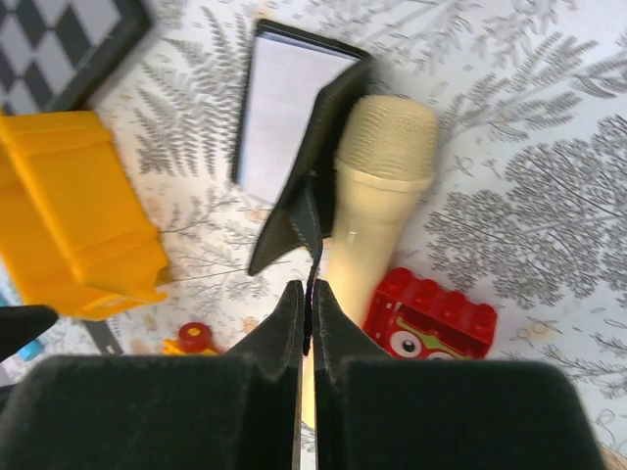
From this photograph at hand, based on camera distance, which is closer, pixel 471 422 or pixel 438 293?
pixel 471 422

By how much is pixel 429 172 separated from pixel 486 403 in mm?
167

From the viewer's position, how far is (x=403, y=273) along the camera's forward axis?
8.70 inches

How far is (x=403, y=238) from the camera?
0.745 feet

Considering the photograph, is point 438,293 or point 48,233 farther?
point 48,233

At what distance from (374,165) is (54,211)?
0.765 ft

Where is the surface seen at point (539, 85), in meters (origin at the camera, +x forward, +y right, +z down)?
(0.170, 0.101, -0.069)

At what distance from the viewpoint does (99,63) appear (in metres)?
0.275

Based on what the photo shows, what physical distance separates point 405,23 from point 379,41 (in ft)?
0.048

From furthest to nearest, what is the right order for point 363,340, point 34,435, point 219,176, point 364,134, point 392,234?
point 219,176
point 392,234
point 364,134
point 363,340
point 34,435

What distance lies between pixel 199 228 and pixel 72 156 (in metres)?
0.111

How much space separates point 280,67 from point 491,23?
115 millimetres

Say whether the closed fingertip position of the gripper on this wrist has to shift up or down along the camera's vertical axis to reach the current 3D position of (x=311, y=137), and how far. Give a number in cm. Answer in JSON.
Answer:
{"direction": "up", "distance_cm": 6.0}

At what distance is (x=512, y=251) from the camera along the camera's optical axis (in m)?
0.199

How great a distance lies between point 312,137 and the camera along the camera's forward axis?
154 millimetres

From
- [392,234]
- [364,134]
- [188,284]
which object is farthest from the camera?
[188,284]

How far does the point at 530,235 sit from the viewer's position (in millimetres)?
192

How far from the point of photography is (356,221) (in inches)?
7.62

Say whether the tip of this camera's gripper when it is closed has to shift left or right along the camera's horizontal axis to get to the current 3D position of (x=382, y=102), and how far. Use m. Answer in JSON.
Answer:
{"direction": "right", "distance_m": 0.033}

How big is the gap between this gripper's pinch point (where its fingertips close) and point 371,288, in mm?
76

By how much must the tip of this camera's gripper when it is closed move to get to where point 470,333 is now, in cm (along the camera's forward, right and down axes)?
(4.1, 8.0, 2.7)

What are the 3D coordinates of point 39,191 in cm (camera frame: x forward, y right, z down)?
(26.7, -19.3, -3.3)

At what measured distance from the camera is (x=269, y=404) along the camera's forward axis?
0.046 meters

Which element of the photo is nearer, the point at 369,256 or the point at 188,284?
the point at 369,256

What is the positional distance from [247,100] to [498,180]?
0.159 m

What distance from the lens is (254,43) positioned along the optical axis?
23.2cm

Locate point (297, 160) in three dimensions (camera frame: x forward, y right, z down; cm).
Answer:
(15.8, -0.7, -3.2)
